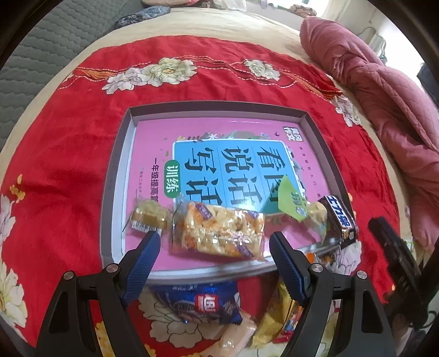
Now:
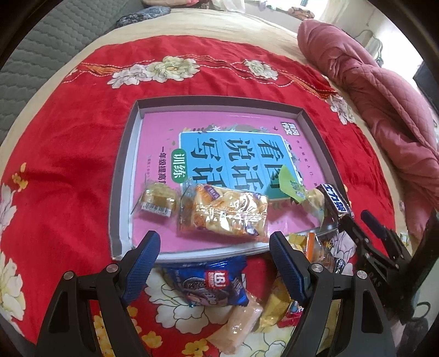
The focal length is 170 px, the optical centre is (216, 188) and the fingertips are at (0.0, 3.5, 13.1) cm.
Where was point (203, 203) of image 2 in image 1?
[194, 223]
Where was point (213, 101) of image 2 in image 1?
[210, 106]
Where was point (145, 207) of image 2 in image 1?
[135, 226]
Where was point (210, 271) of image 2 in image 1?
[200, 295]
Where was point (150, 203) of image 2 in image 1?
[140, 222]
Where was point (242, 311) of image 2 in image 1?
[235, 329]
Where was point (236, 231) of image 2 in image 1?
[229, 252]
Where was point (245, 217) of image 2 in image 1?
[239, 237]
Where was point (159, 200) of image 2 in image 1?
[149, 218]
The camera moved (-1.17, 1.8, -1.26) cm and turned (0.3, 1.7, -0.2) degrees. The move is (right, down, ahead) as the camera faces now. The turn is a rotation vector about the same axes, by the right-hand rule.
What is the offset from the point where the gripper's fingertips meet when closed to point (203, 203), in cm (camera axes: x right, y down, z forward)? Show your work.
Match in image 1: (194, 223)
Lens distortion: small
With the camera's turn undone = (194, 223) rotated by (-0.3, -1.7, 0.2) degrees = (189, 224)
Parallax in y = 224 − 203 = 21 px
Pixels from centre = 224 − 188 = 36 px
Depth = (focal length × move down − pixels from centre × move ahead) ÷ parallax = (170 × 1.8 − 36 × (-1.26)) ÷ 21 = (306 − (-45.36)) ÷ 21 = 351.36 ÷ 21 = 16.7 cm
Right of the camera = (x − centre x) × depth ÷ focal length = (203 − 216) × 16.7 ÷ 170 = -1.3 cm
Down from the camera = (y − centre y) × depth ÷ focal length = (203 − 188) × 16.7 ÷ 170 = 1.5 cm
From the fingertips = (right, down, depth) − fingertips = (-1.3, 1.5, 16.7) − (0.0, 3.5, 13.1) = (-1.3, -2.0, 3.6) cm
If I closed now, would that point be between the fingertips? no
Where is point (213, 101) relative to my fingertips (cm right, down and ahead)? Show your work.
Match in image 1: (210, 106)
Lens distortion: small
With the camera's turn undone = (210, 106) rotated by (-0.3, -1.7, 0.2) degrees = (205, 107)
Parallax in x = 205 − 213 = -8 px, too small to triangulate
Depth by eye ≈ 24.7 cm
Right of the camera ≈ -0.5 cm
Down from the camera ≈ -13.9 cm
From the fingertips = (right, down, depth) − fingertips = (-0.5, -13.9, 24.7) − (0.0, 3.5, 13.1) = (-0.5, -17.4, 11.6) cm
If I closed now, would that point be between the fingertips? no
